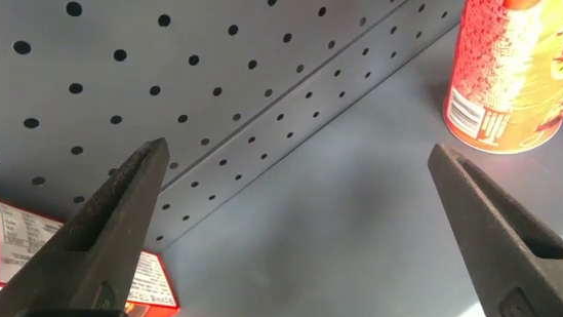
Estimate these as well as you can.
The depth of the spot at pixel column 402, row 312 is 0.189 m.
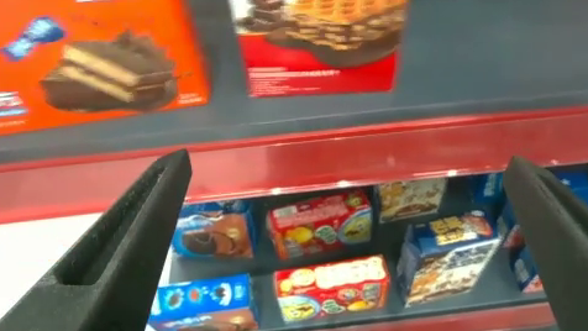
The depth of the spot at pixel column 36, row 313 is 0.073 m.
